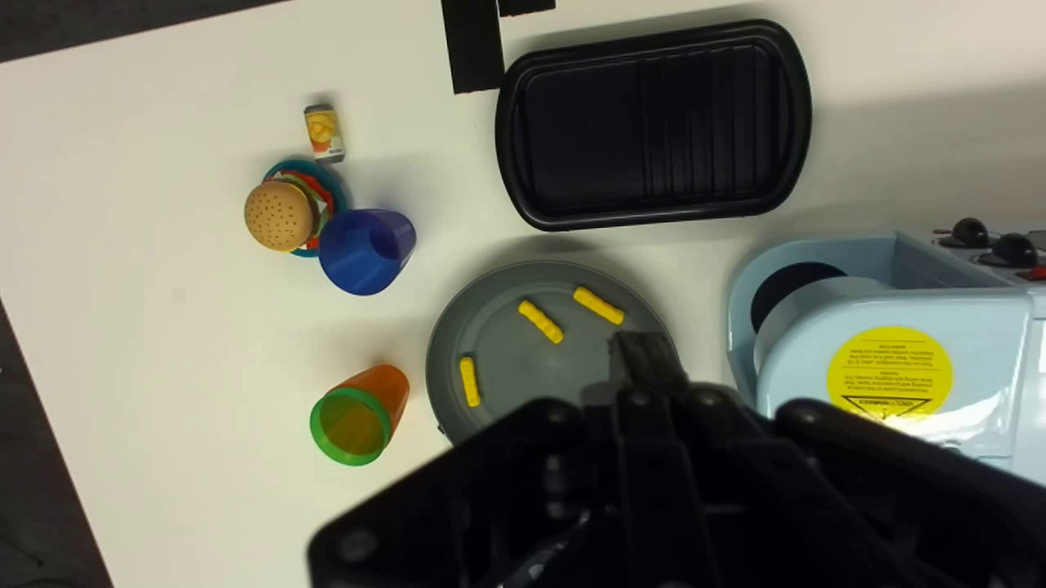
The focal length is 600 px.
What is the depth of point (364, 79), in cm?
56.9
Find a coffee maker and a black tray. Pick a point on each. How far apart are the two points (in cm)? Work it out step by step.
Coffee maker: pixel (981, 351), depth ~ 33.5 cm
Black tray: pixel (654, 131), depth ~ 52.3 cm
Gap in the image plane ~ 22.4 cm
Depth gap = 52.3 - 33.5 = 18.8 cm
Distance = sqrt(gap in the image plane**2 + depth gap**2) = sqrt(22.4**2 + 18.8**2) = 29.2 cm
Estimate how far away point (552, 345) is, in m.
0.61
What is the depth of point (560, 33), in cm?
52.0
